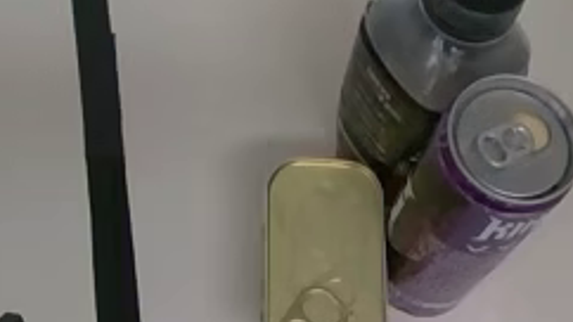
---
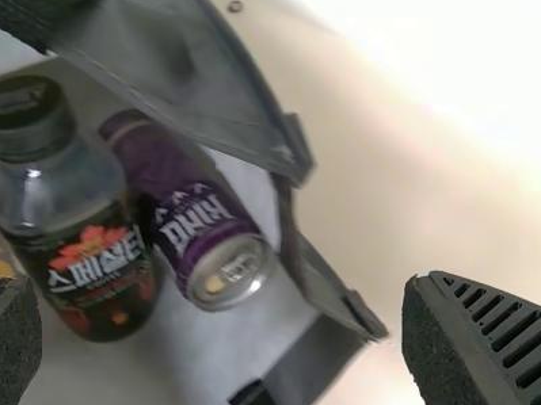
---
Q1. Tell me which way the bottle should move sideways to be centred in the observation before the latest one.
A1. Left

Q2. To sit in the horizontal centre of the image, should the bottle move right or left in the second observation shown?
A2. Right

